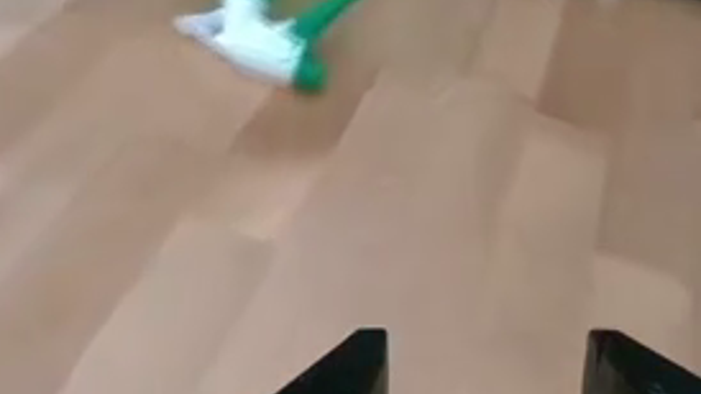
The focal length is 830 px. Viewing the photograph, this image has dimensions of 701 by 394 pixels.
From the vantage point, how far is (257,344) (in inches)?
13.44

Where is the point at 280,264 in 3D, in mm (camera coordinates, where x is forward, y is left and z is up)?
(375, 31, -31)

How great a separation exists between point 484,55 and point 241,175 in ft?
0.628

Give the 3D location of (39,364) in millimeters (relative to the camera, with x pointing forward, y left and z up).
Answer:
(324, 119, -65)

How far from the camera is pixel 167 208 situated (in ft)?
1.290

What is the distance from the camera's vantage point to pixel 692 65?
1.784 feet

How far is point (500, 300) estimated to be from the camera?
0.373 m

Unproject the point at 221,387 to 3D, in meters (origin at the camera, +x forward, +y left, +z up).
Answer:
(0.324, 0.050, -0.074)

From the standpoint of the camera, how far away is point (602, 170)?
1.473 ft

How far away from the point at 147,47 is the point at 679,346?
32.9cm

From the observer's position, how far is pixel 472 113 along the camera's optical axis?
1.553 feet

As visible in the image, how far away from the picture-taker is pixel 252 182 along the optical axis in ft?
1.350

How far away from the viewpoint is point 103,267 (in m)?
0.363

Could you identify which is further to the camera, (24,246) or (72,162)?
(72,162)

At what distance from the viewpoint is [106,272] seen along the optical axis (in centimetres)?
36.1

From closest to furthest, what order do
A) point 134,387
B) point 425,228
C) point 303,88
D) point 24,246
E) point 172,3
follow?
point 134,387, point 24,246, point 425,228, point 303,88, point 172,3

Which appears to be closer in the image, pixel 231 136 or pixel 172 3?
pixel 231 136

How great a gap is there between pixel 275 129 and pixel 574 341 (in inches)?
7.49

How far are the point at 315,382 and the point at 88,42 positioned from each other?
0.436 meters

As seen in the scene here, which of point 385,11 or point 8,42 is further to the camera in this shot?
point 385,11

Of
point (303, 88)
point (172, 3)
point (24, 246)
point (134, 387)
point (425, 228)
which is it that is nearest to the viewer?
point (134, 387)

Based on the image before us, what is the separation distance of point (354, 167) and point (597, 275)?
133 mm

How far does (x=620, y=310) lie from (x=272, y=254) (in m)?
0.162
